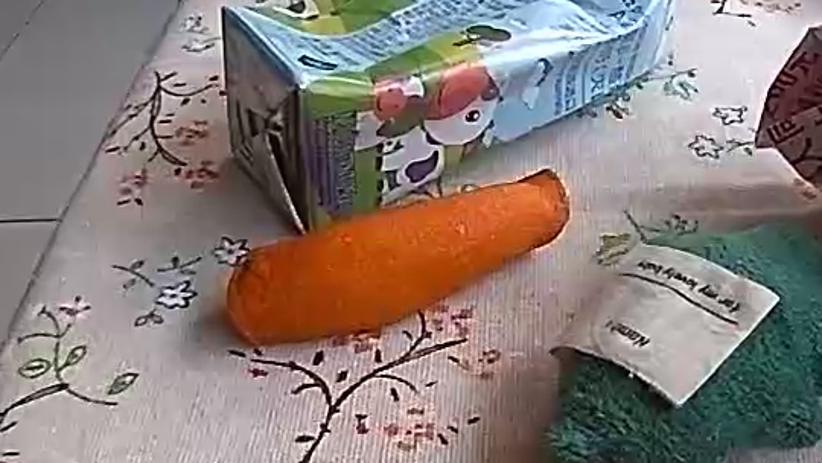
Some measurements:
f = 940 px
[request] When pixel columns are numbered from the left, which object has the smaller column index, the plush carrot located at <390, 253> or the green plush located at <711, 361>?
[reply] the plush carrot
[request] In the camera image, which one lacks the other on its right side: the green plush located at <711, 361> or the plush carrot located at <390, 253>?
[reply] the green plush
